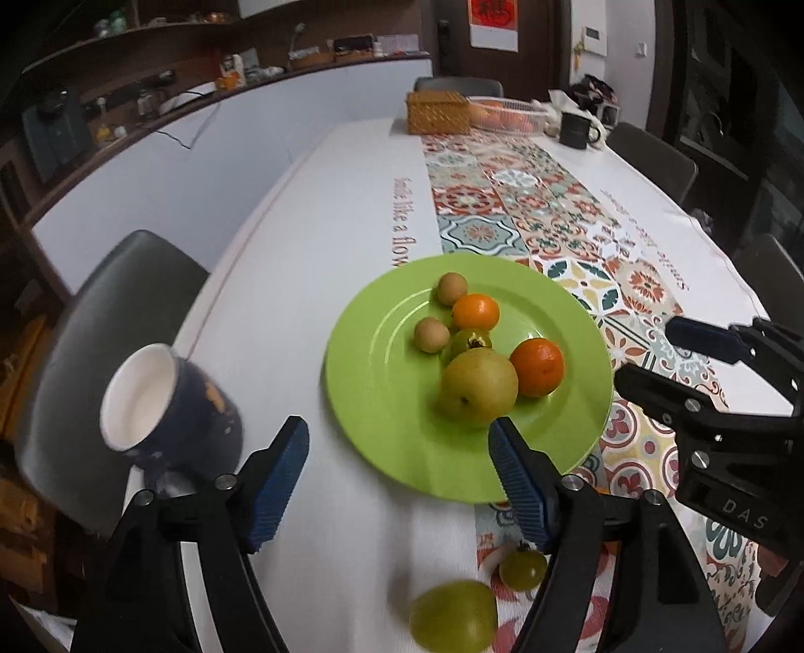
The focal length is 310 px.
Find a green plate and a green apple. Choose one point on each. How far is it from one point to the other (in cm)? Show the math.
Green plate: at (381, 382), depth ≈ 22.1 cm
Green apple: at (478, 384), depth ≈ 17.1 cm
Difference across the image ≈ 5.8 cm
Depth difference = 22.1 - 17.1 = 5.0 cm
Straight-line distance = √(difference across the image² + depth difference²) = √(5.8² + 5.0²) = 7.7 cm
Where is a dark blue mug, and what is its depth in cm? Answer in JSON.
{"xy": [163, 413], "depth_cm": 12.9}
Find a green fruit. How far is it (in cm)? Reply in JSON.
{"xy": [523, 570], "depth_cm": 12.3}
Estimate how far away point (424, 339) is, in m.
0.226
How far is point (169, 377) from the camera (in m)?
0.155
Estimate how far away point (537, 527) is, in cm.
6.5
